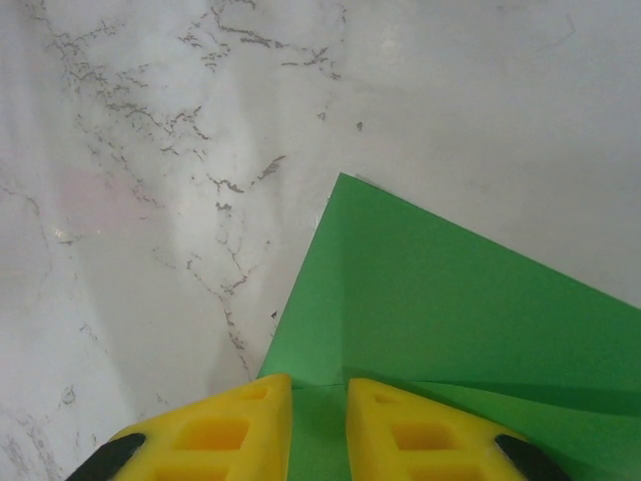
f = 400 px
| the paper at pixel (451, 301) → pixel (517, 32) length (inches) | 2.1 |
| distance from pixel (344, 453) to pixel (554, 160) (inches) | 3.1 |
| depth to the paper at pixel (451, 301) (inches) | 3.1 |
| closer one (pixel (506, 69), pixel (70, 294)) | pixel (506, 69) |
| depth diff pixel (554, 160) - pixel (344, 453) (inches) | -1.0 |
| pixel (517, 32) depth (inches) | 2.9 |
